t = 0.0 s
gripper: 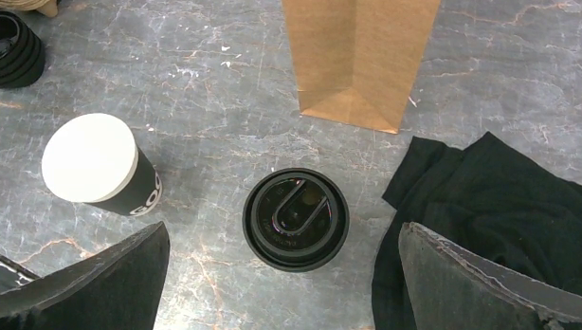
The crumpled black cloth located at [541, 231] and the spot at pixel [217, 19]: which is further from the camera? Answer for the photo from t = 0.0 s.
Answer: spot at pixel [217, 19]
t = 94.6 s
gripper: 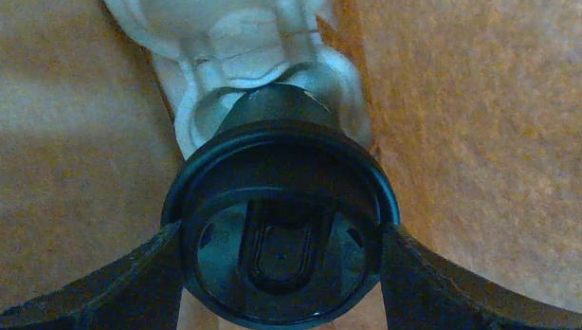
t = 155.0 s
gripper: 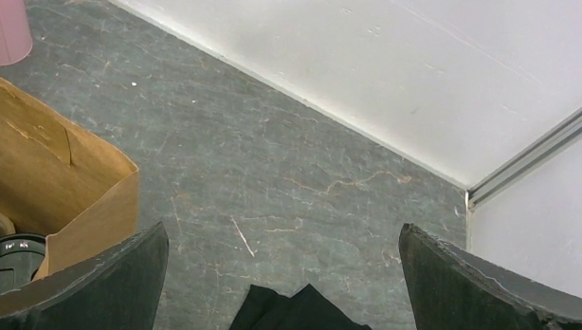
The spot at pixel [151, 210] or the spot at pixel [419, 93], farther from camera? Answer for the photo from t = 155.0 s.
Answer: spot at pixel [419, 93]
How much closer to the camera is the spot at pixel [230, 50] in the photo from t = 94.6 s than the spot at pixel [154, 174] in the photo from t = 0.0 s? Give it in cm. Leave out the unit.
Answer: 24.8
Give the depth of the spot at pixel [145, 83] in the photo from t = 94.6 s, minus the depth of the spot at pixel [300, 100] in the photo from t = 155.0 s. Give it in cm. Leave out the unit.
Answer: -57.8
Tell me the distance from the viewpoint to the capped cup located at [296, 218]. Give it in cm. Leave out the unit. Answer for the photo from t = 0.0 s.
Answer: 32.9
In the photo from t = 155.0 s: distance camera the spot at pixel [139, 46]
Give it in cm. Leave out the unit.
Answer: 71.9
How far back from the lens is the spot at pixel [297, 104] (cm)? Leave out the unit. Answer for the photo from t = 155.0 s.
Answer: 77.8
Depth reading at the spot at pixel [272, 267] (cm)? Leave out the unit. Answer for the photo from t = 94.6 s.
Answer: 12.9
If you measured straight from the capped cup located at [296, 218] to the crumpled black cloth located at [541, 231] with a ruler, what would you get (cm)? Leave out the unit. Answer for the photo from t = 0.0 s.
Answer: 22.2
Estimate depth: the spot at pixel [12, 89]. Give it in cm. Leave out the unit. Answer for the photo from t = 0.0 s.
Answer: 54.4
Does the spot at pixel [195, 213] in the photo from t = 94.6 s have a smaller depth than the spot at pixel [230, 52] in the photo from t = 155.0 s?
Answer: Yes
